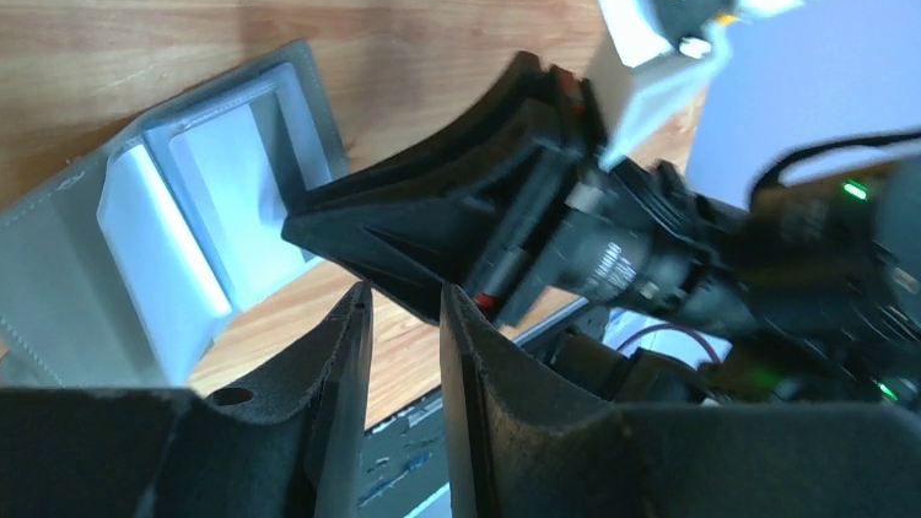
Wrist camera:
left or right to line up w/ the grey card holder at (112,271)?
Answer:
left
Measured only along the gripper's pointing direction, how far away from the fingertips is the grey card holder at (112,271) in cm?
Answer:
~3.7 cm
